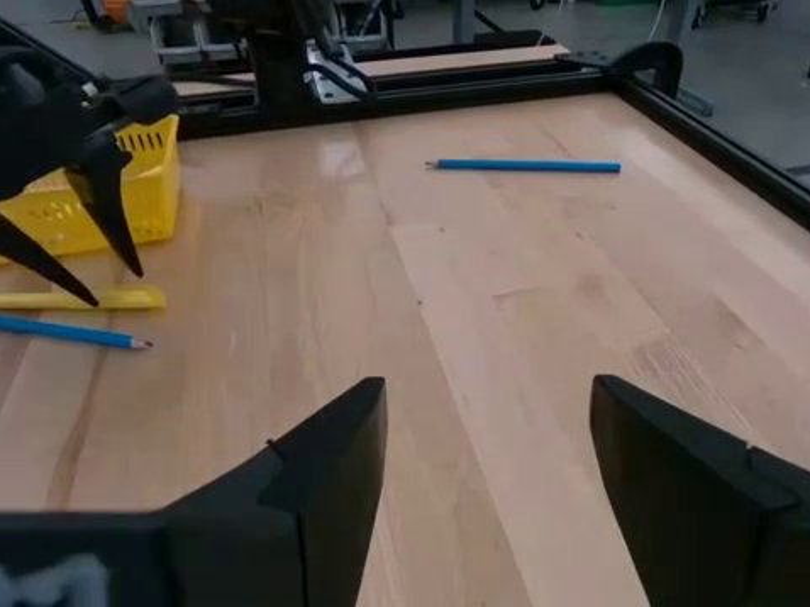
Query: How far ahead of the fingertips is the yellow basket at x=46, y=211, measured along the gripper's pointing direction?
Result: approx. 26.7 cm
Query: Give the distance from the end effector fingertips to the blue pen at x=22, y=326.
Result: approx. 34.2 cm
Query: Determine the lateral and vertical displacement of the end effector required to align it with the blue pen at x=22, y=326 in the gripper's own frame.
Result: left: 26.3 cm and down: 7.3 cm
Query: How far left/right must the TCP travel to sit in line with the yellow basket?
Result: left: 27.4 cm
